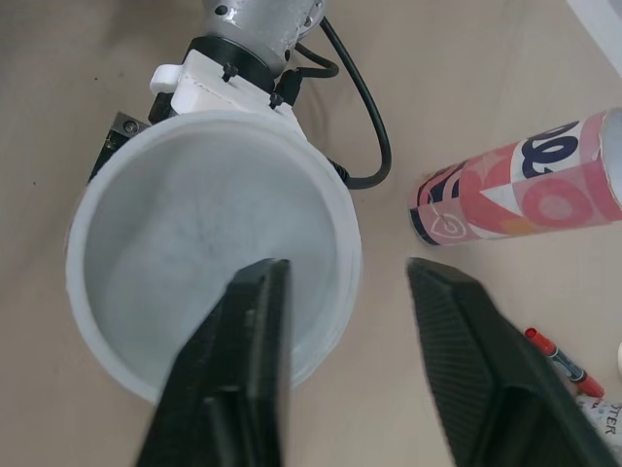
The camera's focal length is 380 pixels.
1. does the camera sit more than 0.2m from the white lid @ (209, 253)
nope
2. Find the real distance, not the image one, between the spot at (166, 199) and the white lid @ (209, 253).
0.020m
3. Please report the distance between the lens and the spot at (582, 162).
0.217m
